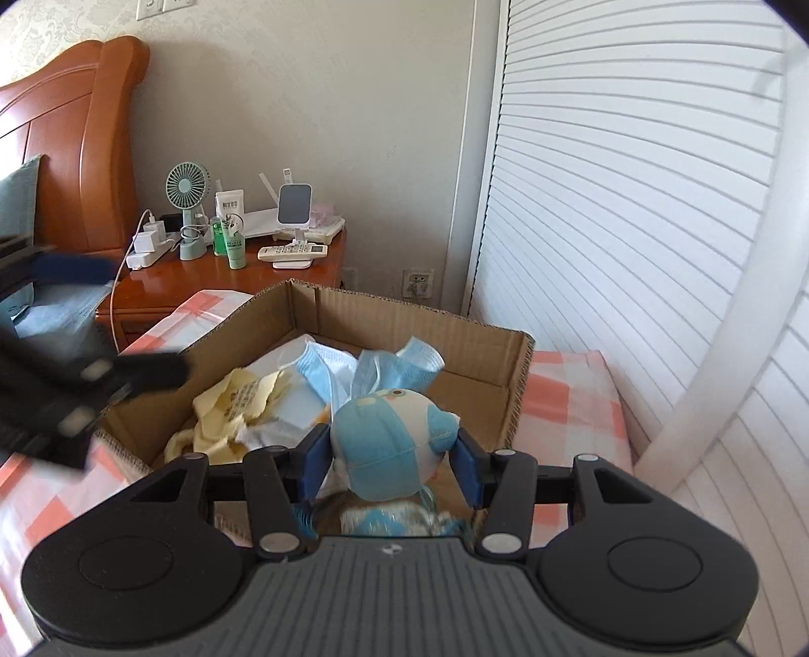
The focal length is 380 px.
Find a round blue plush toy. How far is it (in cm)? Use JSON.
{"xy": [392, 438], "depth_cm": 13.2}
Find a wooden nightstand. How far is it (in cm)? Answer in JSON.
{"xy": [150, 293], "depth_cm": 60.2}
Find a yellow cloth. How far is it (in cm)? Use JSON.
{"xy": [242, 397], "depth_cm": 28.5}
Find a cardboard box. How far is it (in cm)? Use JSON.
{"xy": [481, 382], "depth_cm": 35.2}
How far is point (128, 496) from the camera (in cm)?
6.7
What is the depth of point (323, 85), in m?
0.714
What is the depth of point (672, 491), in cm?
23.6
